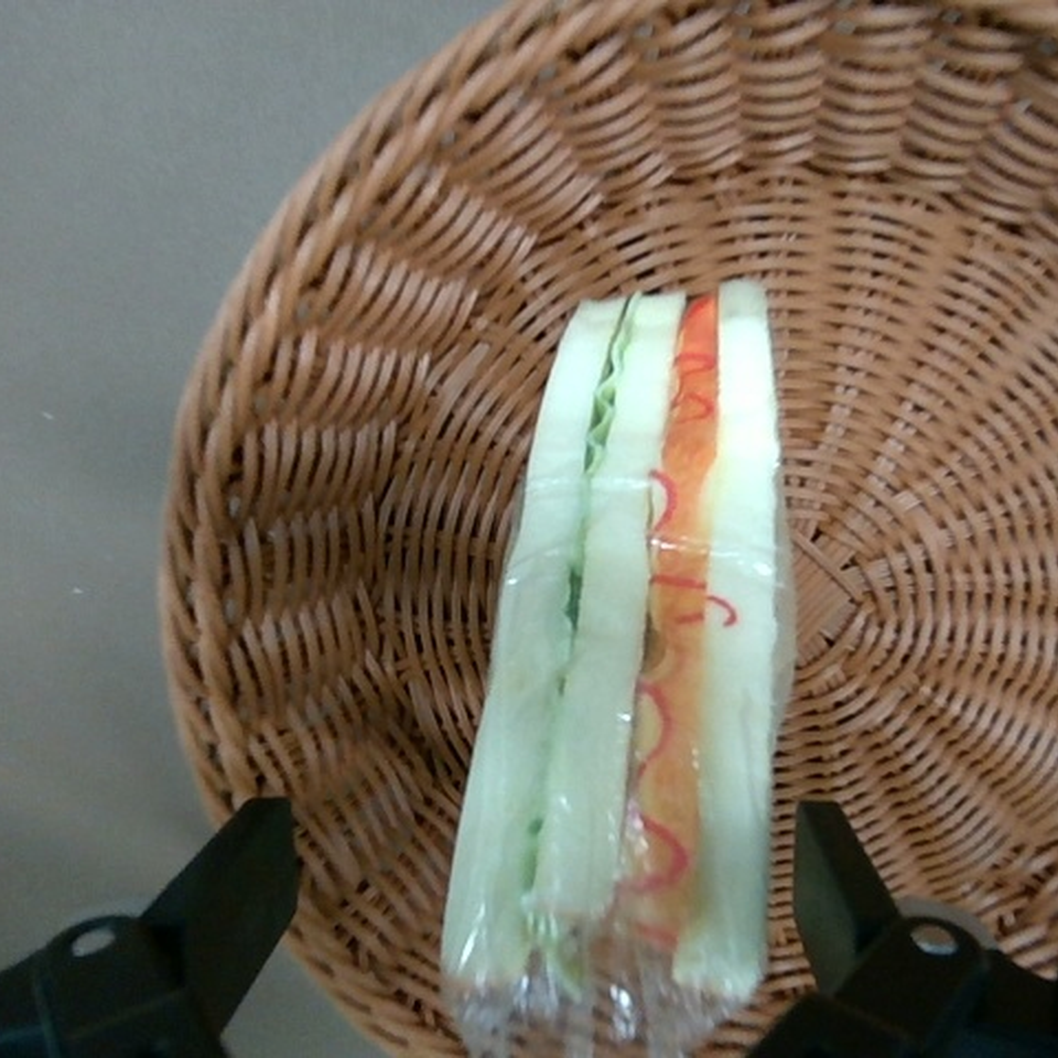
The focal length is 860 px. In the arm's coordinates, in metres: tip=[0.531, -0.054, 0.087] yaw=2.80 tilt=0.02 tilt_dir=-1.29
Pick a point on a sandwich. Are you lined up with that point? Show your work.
Sandwich: at (631, 664)
Going straight down, the gripper lands at: (550, 814)
Offset right in the picture ~ 0.015 m
Offset up in the picture ~ 0.034 m
Picture right, in the arm's axes = (cos(yaw), sin(yaw)) = (cos(2.80), sin(2.80)) = (-0.942, 0.335)
Picture up, in the arm's axes = (-sin(yaw), cos(yaw)) = (-0.335, -0.942)
Move = offset right * picture right + offset up * picture up = 0.015 * (-0.942, 0.335) + 0.034 * (-0.335, -0.942) = (-0.026, -0.027) m
New position = tip + move = (0.531, -0.054) + (-0.026, -0.027) = (0.505, -0.081) m
Length of the move = sqrt((-0.026)**2 + (-0.027)**2) = 0.037 m
Lined up (within 0.02 m)? 0.037 >= 0.02, so no
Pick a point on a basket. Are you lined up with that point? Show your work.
Basket: at (1006, 441)
Going straight down, the gripper lands at: (550, 814)
Offset right in the picture ~ 0.112 m
Offset up in the picture ~ 0.067 m
Picture right, in the arm's axes = (cos(yaw), sin(yaw)) = (cos(2.80), sin(2.80)) = (-0.942, 0.335)
Picture up, in the arm's axes = (-sin(yaw), cos(yaw)) = (-0.335, -0.942)
Move = offset right * picture right + offset up * picture up = 0.112 * (-0.942, 0.335) + 0.067 * (-0.335, -0.942) = (-0.128, -0.026) m
New position = tip + move = (0.531, -0.054) + (-0.128, -0.026) = (0.403, -0.080) m
Length of the move = sqrt((-0.128)**2 + (-0.026)**2) = 0.131 m
Lined up (within 0.02 m)? 0.131 >= 0.02, so no
